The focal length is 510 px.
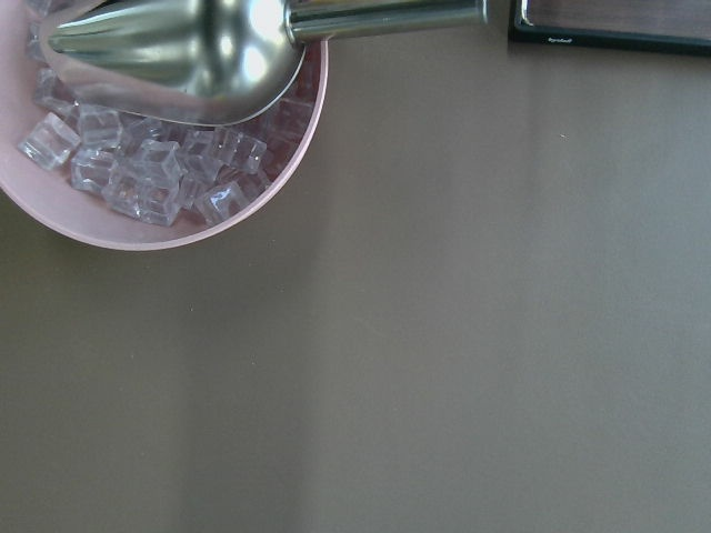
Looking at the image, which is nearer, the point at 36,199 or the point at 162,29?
the point at 162,29

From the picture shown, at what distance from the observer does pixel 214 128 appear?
1.001 ft

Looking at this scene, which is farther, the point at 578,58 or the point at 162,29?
the point at 578,58

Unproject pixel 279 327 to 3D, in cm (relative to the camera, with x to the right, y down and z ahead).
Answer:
(-5.4, 4.4, 36.0)

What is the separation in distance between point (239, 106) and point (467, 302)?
196 millimetres

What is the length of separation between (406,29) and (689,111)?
23.3 centimetres

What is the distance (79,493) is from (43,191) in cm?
21.7

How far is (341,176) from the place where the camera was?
36.0cm

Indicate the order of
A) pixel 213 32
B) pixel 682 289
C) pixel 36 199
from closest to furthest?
pixel 213 32, pixel 36 199, pixel 682 289

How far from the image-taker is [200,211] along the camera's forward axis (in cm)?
31.4

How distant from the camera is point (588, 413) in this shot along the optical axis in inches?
13.83

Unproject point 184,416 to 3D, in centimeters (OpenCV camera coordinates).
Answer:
(-12.1, 10.7, 36.2)

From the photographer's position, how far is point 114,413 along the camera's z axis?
0.363 m

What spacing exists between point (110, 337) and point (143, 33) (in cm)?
20.9

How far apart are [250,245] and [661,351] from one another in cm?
29.2

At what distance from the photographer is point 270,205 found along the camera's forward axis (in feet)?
1.188

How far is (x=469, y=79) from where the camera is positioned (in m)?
0.358

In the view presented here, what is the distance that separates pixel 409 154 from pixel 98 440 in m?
0.298

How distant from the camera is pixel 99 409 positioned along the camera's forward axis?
36.4cm

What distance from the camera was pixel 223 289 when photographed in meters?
0.362

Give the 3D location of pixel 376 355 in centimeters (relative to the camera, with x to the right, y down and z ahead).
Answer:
(1.3, 6.3, 35.8)

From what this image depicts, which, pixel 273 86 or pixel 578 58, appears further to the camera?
pixel 578 58

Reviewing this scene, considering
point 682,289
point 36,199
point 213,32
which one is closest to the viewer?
point 213,32
